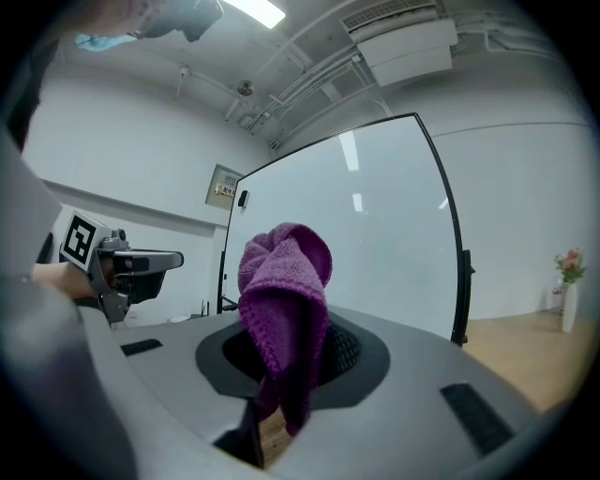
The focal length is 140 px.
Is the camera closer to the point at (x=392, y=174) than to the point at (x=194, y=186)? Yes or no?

Yes.

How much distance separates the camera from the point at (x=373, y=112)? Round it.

Approx. 1.2 meters.

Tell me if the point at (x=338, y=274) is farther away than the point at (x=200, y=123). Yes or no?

No.

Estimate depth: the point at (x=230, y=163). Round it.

Approx. 1.7 meters.

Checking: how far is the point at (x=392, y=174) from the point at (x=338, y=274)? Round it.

Approx. 0.4 meters.

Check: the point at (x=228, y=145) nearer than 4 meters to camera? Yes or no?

Yes.

